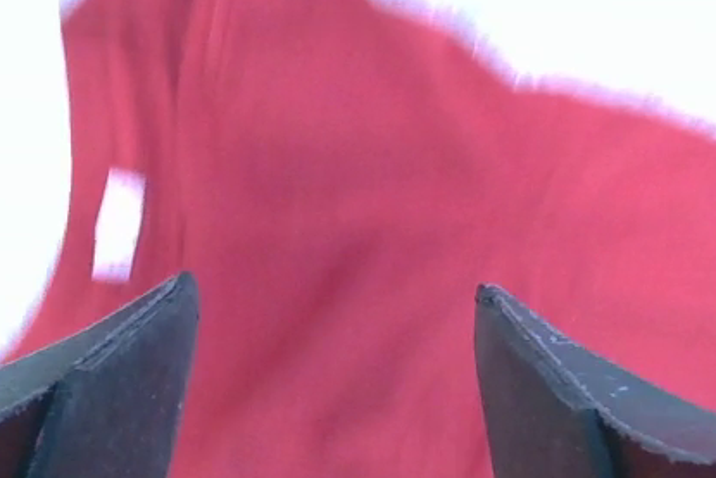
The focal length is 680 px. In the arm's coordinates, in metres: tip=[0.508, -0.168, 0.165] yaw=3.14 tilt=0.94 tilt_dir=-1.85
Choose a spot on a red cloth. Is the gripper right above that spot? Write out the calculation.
Red cloth: at (347, 173)
Where the gripper would land: (229, 260)
Offset right in the image ≈ 0.050 m
Offset up in the image ≈ 0.038 m
Image right, in the arm's axes = (cos(yaw), sin(yaw)) = (cos(3.14), sin(3.14)) = (-1.000, 0.002)
Image up, in the arm's axes = (-sin(yaw), cos(yaw)) = (-0.002, -1.000)
Move = offset right · image right + offset up · image up = 0.050 · (-1.000, 0.002) + 0.038 · (-0.002, -1.000) = (-0.050, -0.038) m
Goal = tip + move = (0.508, -0.168) + (-0.050, -0.038) = (0.458, -0.206) m
Distance to move = √((-0.050)² + (-0.038)²) = 0.063 m
Lined up (within 0.02 m)? 0.063 ≥ 0.02, so no
